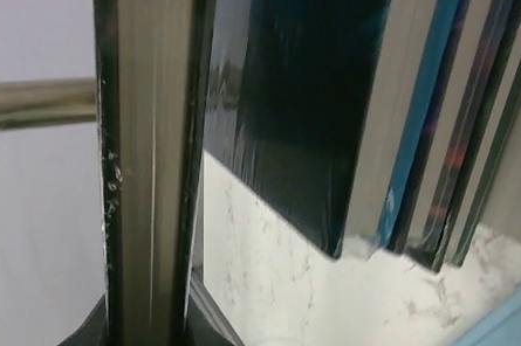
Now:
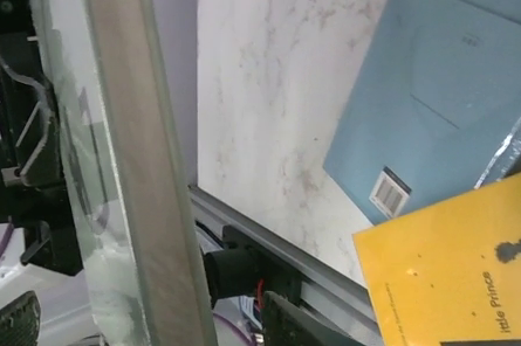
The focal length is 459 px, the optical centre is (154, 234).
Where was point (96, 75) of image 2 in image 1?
moved
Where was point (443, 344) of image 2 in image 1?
out of view
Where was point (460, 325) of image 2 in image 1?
out of view
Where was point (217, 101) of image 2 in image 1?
[227, 217]
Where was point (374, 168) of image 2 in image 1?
out of view
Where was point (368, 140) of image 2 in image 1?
out of view
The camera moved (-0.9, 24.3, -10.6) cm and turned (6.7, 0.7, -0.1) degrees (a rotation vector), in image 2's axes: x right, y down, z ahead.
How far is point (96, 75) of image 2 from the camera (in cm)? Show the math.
Match in image 1: it moved, so can't triangulate
Estimated depth ≈ 11.3 cm
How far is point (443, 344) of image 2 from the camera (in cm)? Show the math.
Match in image 1: out of view, so can't triangulate
Estimated depth ≈ 29.9 cm
